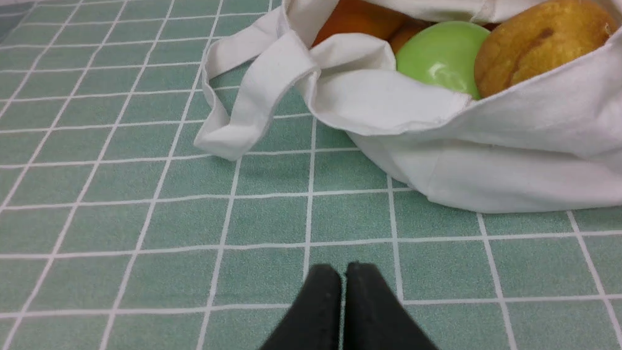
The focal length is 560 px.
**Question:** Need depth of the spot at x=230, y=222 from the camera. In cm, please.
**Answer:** Roughly 31.5cm.

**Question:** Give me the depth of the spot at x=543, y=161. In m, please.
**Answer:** Its depth is about 0.257m.

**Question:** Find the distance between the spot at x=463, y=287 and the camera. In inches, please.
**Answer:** The camera is 10.6in from the spot at x=463, y=287.

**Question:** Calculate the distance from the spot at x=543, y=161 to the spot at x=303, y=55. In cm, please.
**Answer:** About 12.4cm apart.

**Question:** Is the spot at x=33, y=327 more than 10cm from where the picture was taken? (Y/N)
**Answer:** Y

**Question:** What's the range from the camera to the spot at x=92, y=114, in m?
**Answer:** Approximately 0.405m.

